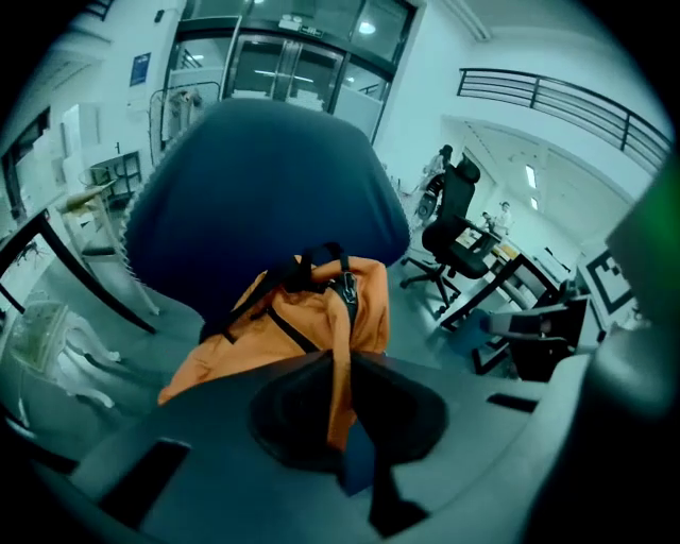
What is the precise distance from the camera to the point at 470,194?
114.0 centimetres

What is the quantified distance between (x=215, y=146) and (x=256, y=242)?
139 millimetres

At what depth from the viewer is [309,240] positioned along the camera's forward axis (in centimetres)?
25.7

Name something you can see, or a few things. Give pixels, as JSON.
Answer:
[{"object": "bag", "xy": [286, 325]}, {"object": "desk", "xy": [538, 273]}]

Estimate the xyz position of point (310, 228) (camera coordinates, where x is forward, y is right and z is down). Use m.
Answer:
(0.249, -0.047, -0.070)

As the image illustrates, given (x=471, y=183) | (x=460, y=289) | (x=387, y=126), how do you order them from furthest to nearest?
(x=387, y=126) > (x=460, y=289) > (x=471, y=183)

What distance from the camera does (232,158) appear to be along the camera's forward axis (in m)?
0.151

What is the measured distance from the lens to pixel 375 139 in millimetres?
2414

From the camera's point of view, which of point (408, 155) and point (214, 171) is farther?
point (408, 155)

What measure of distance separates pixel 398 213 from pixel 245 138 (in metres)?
0.271

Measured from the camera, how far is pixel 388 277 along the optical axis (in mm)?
1363

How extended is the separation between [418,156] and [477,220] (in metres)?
3.877

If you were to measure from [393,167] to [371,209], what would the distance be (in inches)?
124.00

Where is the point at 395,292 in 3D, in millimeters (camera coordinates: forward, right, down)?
(1233, 442, 158)

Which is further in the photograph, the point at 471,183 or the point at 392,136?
the point at 392,136

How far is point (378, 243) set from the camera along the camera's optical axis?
1.021 ft

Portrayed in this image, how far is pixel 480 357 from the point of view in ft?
2.750

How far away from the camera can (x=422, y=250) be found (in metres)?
2.103
